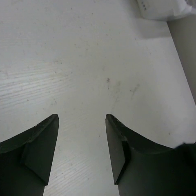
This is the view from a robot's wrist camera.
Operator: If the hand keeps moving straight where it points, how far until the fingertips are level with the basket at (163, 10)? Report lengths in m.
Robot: Roughly 0.361 m.
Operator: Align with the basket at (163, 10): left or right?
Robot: Right.
